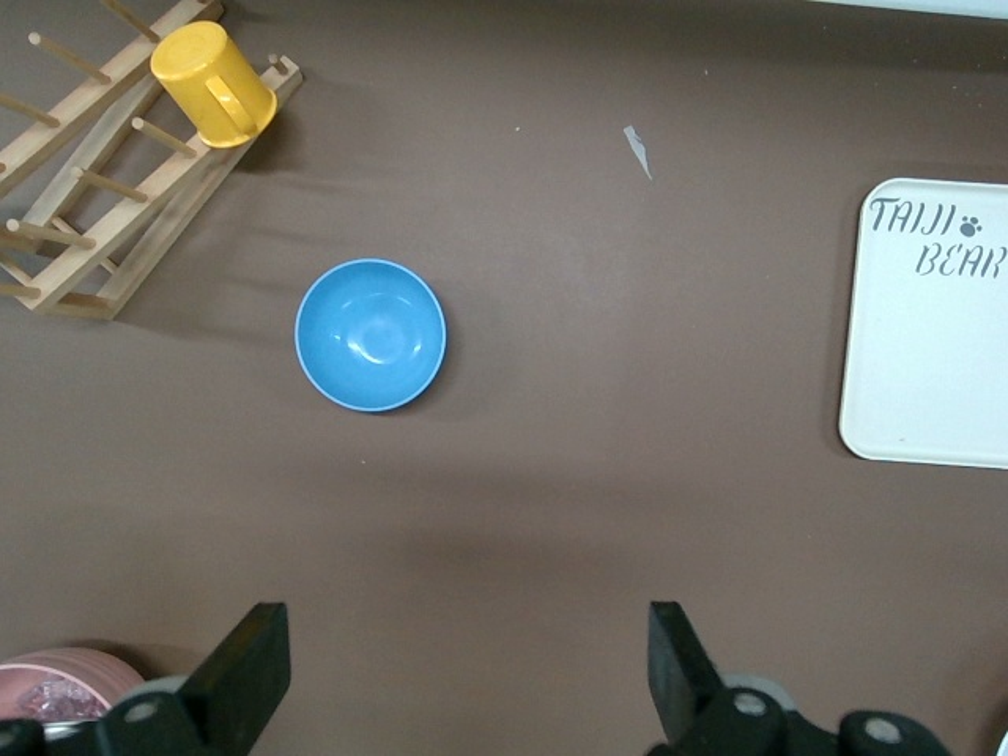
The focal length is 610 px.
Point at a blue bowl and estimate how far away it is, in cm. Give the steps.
Location: (369, 331)
Endpoints: (316, 281), (423, 388)
Size in the image = sqrt((423 - 316)^2 + (388 - 281)^2) = 151 px
Actual size: about 13.5 cm
Depth = focal length * actual size / size in the image = 610 * 13.5 / 151 = 54.5 cm
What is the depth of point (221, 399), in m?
0.60
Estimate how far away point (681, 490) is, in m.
0.59
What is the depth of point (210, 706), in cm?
11.4
